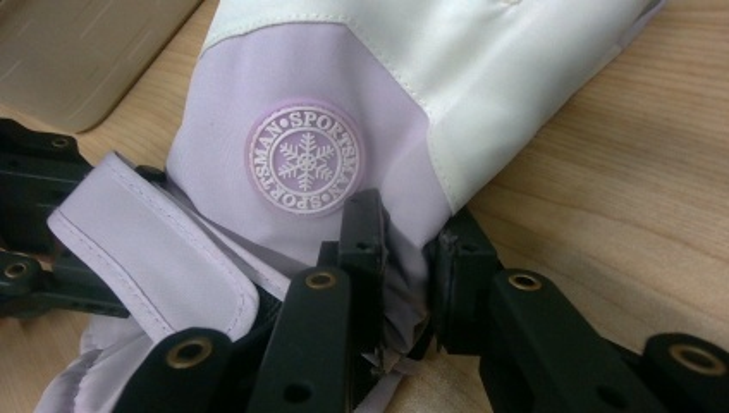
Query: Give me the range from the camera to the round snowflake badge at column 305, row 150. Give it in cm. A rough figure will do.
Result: Its depth is about 9 cm.
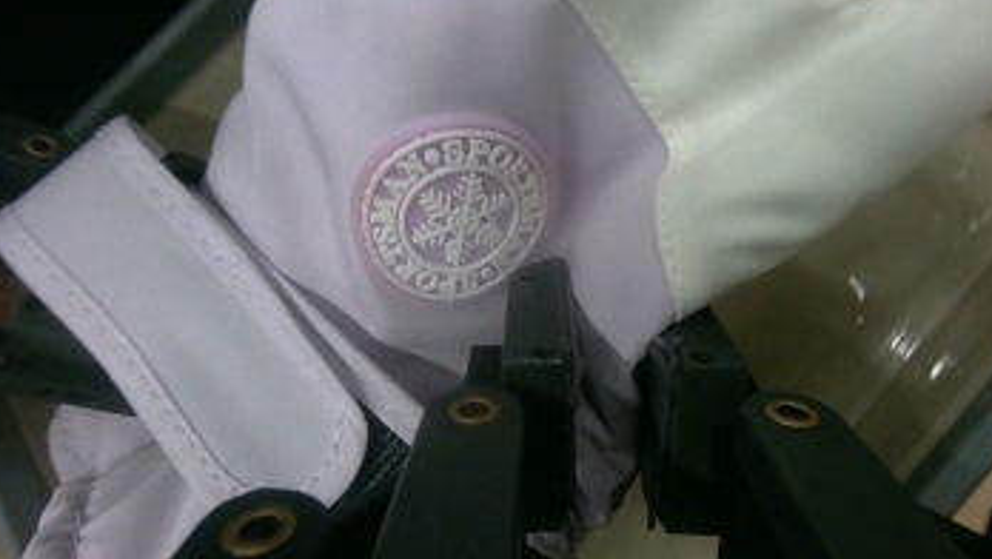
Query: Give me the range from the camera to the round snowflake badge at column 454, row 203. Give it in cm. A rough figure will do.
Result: Its depth is about 9 cm.
